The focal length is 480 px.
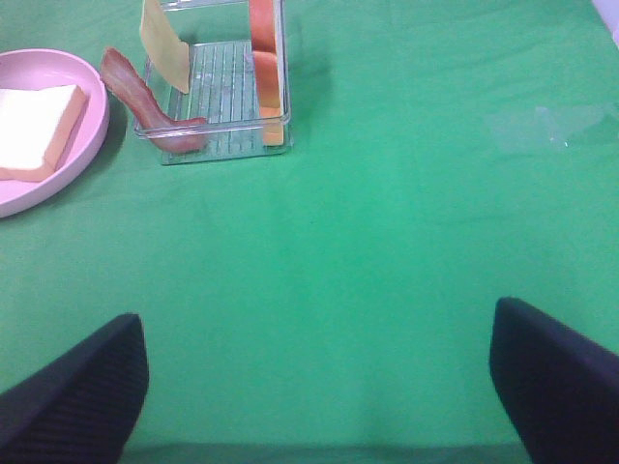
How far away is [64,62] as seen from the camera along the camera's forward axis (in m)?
0.497

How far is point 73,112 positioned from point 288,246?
24.6 cm

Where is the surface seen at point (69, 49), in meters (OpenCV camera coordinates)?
(-0.267, -0.183, 0.544)

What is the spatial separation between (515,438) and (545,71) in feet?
1.115

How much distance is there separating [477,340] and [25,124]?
1.360ft

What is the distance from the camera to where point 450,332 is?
0.334 meters

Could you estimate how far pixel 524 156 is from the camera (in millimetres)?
414

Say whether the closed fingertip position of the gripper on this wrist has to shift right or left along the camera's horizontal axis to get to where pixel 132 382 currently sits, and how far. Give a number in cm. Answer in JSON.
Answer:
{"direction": "left", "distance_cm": 4.5}

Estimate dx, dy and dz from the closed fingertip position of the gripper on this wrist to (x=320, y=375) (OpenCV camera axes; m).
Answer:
(0.003, 0.069, 0.209)

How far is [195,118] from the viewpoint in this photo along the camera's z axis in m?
0.424

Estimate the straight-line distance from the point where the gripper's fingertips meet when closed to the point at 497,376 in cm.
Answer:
4.0

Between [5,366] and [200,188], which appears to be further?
[200,188]

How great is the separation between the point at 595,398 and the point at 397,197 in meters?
0.323

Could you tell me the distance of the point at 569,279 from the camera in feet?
1.146

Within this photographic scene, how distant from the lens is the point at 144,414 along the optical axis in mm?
320

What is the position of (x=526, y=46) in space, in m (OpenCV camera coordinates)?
(0.218, -0.168, 0.490)

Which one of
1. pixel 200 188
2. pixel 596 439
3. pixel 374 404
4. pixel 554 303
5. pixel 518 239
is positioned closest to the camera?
pixel 596 439

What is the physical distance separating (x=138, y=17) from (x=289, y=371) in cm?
45.2

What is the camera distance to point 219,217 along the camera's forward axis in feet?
1.320

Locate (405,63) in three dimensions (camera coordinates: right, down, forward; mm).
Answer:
(98, -152, 490)

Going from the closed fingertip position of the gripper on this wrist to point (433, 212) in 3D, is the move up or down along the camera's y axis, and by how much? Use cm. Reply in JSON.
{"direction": "up", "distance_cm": 4.0}

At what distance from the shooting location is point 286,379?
1.065 feet

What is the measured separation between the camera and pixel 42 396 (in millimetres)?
81

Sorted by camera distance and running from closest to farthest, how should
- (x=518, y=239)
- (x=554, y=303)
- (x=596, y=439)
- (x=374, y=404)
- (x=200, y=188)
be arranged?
(x=596, y=439) → (x=374, y=404) → (x=554, y=303) → (x=518, y=239) → (x=200, y=188)

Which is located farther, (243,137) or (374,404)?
(243,137)

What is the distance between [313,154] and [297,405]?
214 mm
